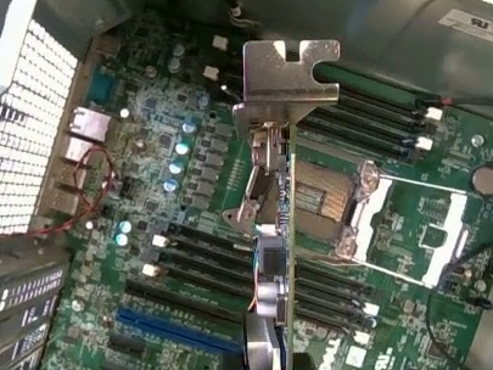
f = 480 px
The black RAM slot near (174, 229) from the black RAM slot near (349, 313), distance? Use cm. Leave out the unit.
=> 13.2
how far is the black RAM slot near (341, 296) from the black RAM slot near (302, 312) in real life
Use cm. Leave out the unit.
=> 2.9
